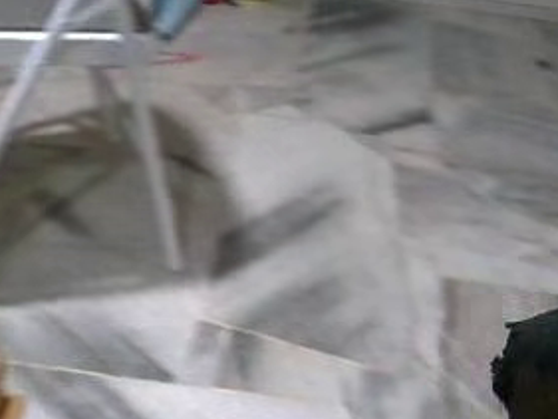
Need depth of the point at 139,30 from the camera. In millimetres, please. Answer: Roughly 1036 mm.
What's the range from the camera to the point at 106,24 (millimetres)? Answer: Approximately 1002 mm.
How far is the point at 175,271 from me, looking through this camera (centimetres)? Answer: Somewhere near 124 cm.
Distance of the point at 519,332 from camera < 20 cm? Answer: Yes.
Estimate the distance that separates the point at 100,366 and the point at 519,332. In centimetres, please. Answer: Around 101 cm.
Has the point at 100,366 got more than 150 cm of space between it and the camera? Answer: No.
